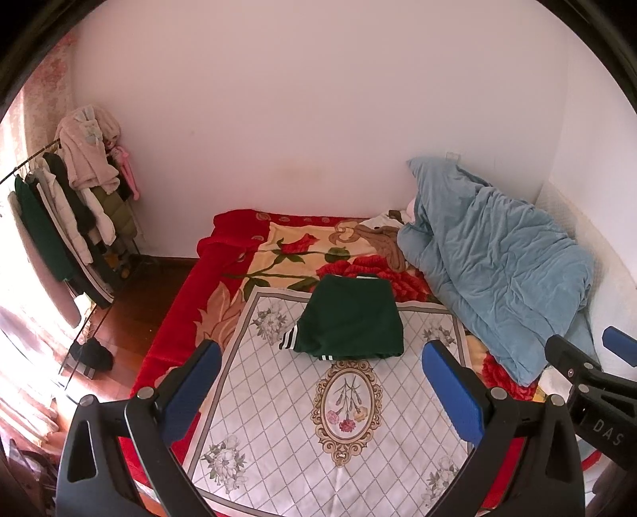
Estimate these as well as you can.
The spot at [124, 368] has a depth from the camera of 39.8 in.
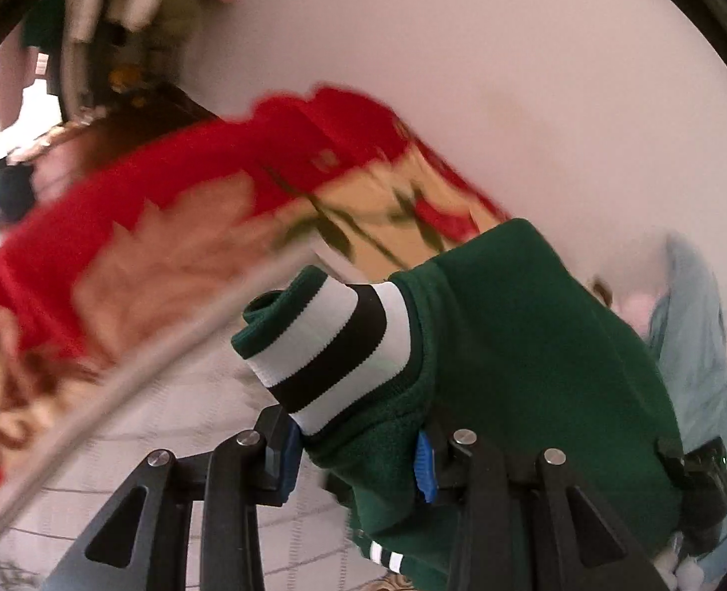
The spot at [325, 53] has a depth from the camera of 27.7 in.
